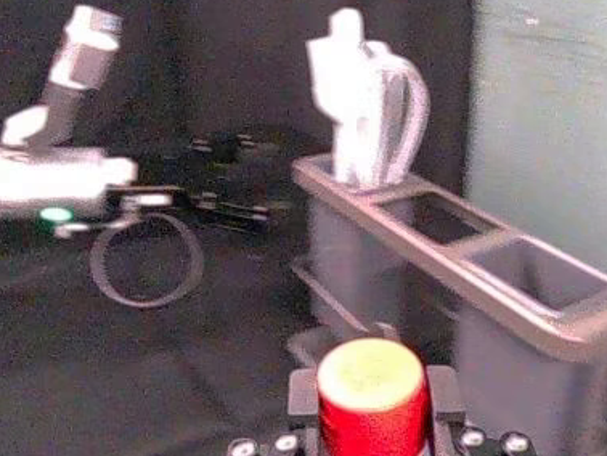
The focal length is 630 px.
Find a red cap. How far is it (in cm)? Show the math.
Pixel: (371, 386)
Opposite edges: (320, 406), (427, 406)
Span in pixels = 427 − 320 = 107 px
Actual span ≈ 2.7 cm
Depth = focal length × actual span ÷ span in pixels = 630 × 2.7 ÷ 107 = 15.9 cm
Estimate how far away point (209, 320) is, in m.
0.531
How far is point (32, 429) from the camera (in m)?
0.416
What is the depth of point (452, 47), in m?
1.007
